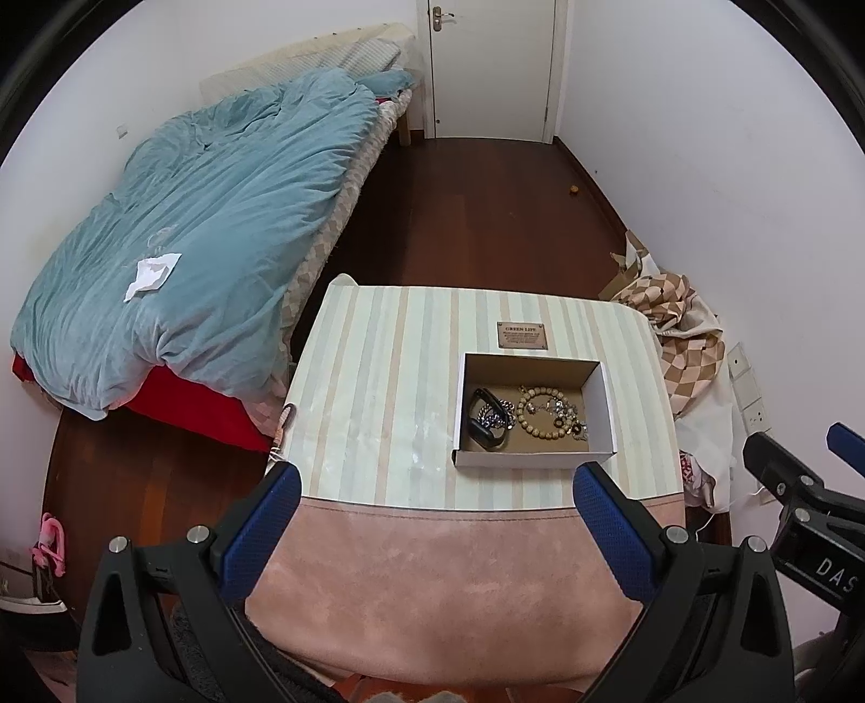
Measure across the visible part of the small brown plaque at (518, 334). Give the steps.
Physical span ≈ 7.5 cm
Opposite edges: (497, 334), (545, 336)
Span in the image = √((545 − 497)² + (336 − 334)²) = 48 px
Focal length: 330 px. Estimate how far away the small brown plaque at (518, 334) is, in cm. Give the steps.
Depth = focal length × physical span / span in the image = 330 × 7.5 / 48 = 51.6 cm
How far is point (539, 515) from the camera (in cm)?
35.4
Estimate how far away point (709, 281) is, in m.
0.745
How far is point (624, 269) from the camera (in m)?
0.922
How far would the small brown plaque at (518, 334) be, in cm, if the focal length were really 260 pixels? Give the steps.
Depth = focal length × physical span / span in the image = 260 × 7.5 / 48 = 40.6 cm
